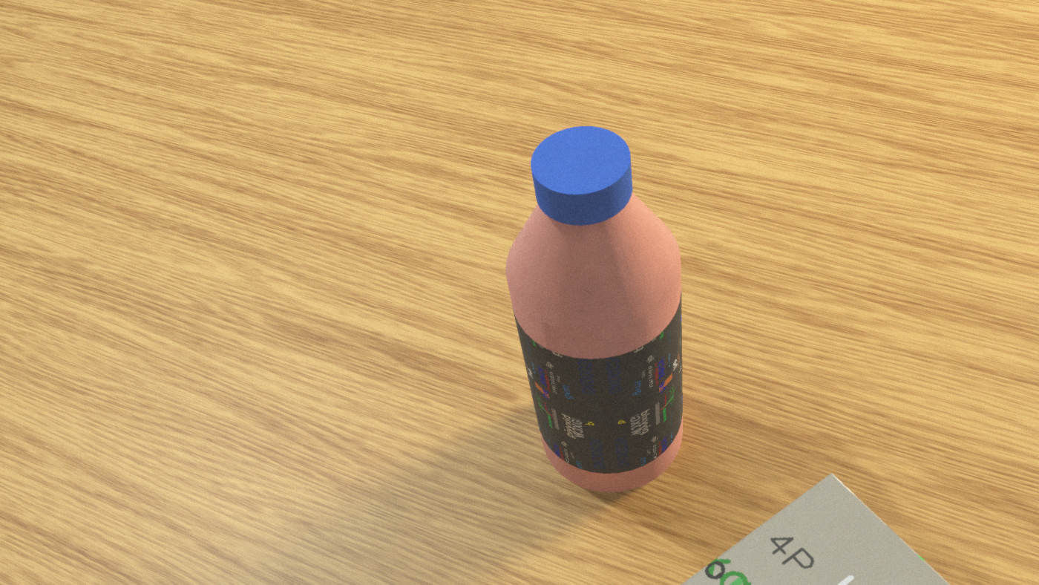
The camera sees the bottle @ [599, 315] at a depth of 305 mm.
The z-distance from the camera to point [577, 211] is 287 mm.
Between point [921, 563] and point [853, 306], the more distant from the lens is point [853, 306].
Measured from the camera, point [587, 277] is 301 mm away.
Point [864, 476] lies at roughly 377 mm from the camera.
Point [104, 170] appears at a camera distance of 563 mm.
